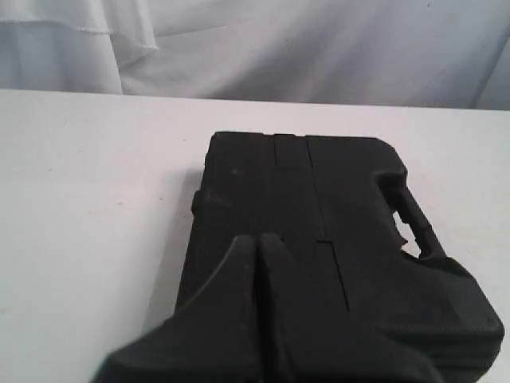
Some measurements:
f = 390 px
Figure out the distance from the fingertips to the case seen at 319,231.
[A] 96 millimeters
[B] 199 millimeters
[B] 199 millimeters
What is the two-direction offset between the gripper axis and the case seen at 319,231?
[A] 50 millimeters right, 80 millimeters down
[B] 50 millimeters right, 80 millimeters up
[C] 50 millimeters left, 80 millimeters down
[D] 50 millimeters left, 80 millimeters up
[A] 50 millimeters right, 80 millimeters down
